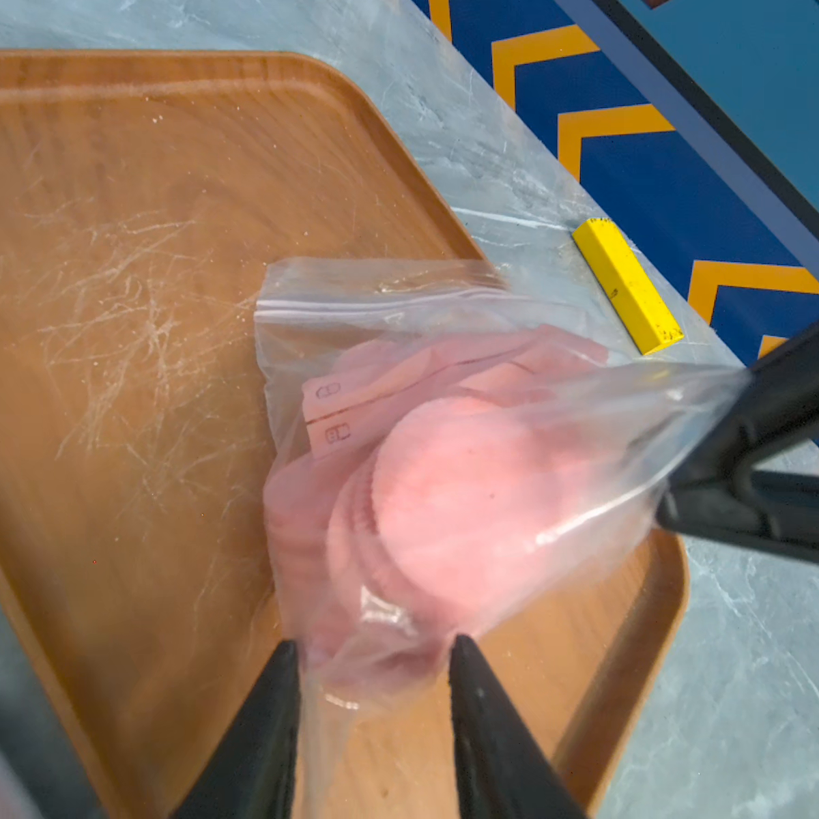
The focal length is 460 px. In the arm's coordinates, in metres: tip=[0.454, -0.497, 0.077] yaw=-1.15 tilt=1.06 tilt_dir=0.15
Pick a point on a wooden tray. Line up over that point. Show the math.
Wooden tray: pixel (20, 282)
Going straight down, the gripper lands at: (378, 661)
Error right in the picture ≈ -0.101 m
Error up in the picture ≈ 0.099 m
Picture right, in the arm's axes = (cos(yaw), sin(yaw)) = (cos(-1.15), sin(-1.15)) = (0.408, -0.913)
Picture up, in the arm's axes = (-sin(yaw), cos(yaw)) = (0.913, 0.408)
Move = error right × picture right + error up × picture up = -0.101 × (0.408, -0.913) + 0.099 × (0.913, 0.408) = (0.049, 0.133) m
Goal = tip + move = (0.454, -0.497) + (0.049, 0.133) = (0.503, -0.364) m
Length of the move = √(0.049² + 0.133²) = 0.142 m
Lined up before moving (within 0.02 m)? 0.142 ≥ 0.02, so no
